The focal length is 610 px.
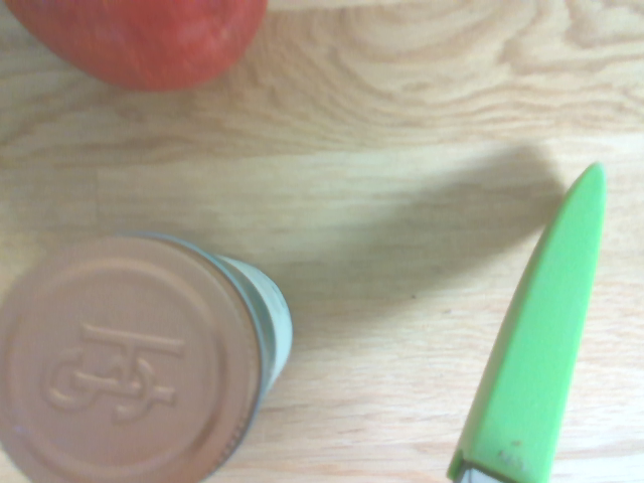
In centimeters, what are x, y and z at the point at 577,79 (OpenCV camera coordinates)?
(8.8, -5.4, 21.5)

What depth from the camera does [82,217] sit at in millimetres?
213

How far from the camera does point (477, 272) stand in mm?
212

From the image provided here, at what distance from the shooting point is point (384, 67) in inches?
8.47

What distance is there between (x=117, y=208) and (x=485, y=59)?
139mm

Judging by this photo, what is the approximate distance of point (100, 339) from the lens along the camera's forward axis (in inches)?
4.49

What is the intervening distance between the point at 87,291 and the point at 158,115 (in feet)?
0.374

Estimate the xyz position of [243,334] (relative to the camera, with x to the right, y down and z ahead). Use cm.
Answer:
(-1.5, 1.9, 11.5)

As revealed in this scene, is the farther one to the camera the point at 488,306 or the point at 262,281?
the point at 488,306

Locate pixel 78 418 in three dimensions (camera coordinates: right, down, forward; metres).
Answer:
(-0.045, 0.034, 0.113)

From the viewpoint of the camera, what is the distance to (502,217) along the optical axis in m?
0.213

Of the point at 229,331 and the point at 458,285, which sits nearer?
the point at 229,331

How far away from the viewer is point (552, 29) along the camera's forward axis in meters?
0.215

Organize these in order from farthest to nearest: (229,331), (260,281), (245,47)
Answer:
1. (245,47)
2. (260,281)
3. (229,331)

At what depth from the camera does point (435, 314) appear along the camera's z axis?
212 mm

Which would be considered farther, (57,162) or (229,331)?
(57,162)

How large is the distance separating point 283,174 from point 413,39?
66 millimetres

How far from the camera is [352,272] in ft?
0.697

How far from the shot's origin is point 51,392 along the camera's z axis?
114 mm

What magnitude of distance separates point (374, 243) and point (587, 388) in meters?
0.088

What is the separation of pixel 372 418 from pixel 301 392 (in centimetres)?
2.6

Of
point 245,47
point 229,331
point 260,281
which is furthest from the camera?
point 245,47

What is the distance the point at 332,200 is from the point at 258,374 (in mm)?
103
